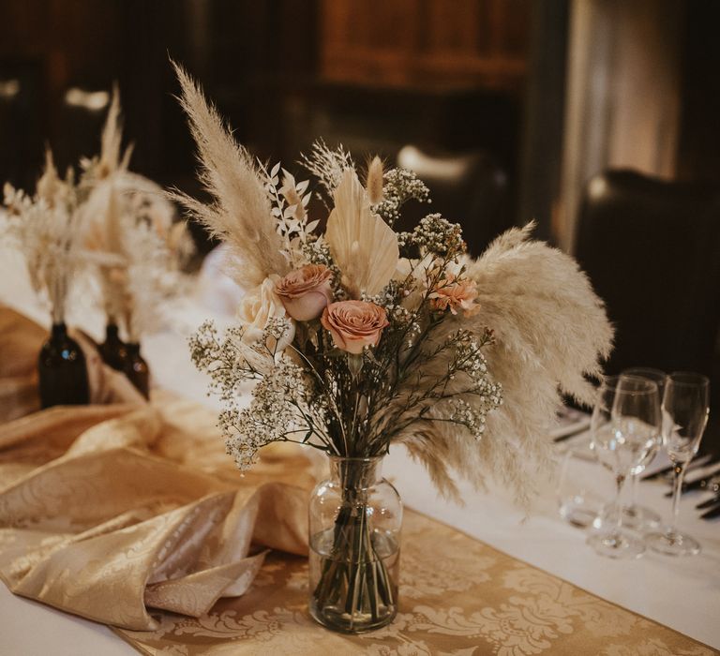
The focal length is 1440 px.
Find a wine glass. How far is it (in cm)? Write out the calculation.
Pixel: (681, 449)
Opposite edges: (671, 554), (688, 374)
Apparent span = √((688 − 671)² + (554 − 374)²) = 181 px
Physical span ≈ 20.3 cm
Depth = focal length × physical span / apparent span = 1440 × 20.3 / 181 = 161.5 cm
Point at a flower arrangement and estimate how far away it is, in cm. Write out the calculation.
Pixel: (383, 333)
Opposite edges: (177, 70), (541, 464)
Apparent span = √((541 − 177)² + (464 − 70)²) = 536 px
Physical span ≈ 52.5 cm
Depth = focal length × physical span / apparent span = 1440 × 52.5 / 536 = 141.0 cm
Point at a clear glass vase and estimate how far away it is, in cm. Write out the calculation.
Pixel: (354, 546)
Opposite edges: (352, 633), (356, 458)
Apparent span = √((356 − 352)² + (633 − 458)²) = 175 px
Physical span ≈ 17.7 cm
Depth = focal length × physical span / apparent span = 1440 × 17.7 / 175 = 145.6 cm
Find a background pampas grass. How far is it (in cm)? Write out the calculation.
Pixel: (522, 363)
Opposite edges: (458, 499), (560, 252)
Apparent span = √((560 − 458)² + (499 − 252)²) = 267 px
Physical span ≈ 26.5 cm
Depth = focal length × physical span / apparent span = 1440 × 26.5 / 267 = 142.9 cm
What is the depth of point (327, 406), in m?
1.408
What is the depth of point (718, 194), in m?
2.279
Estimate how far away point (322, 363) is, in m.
1.408
